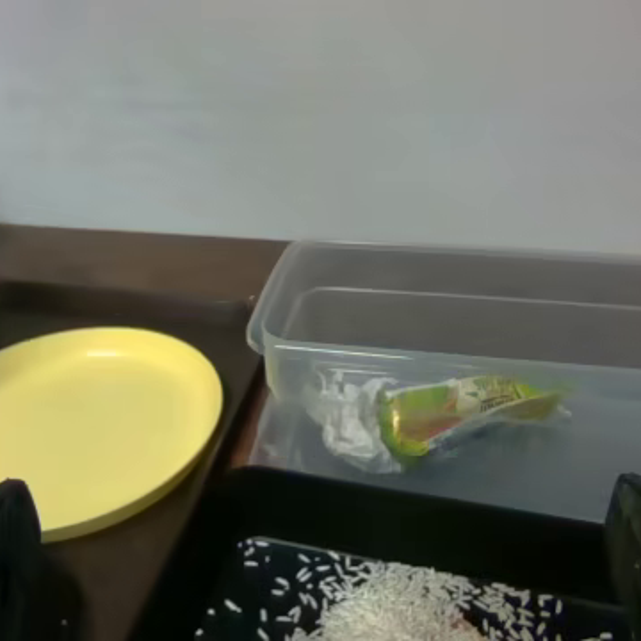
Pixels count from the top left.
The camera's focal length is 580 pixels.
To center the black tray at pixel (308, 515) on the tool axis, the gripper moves 0.001 metres to the left and 0.130 metres down.
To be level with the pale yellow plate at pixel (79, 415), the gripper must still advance 0.235 metres.
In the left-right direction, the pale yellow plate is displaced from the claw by 0.148 metres to the left.
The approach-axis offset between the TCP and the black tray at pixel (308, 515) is 0.141 metres.
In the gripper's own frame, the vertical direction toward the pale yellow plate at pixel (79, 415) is down.
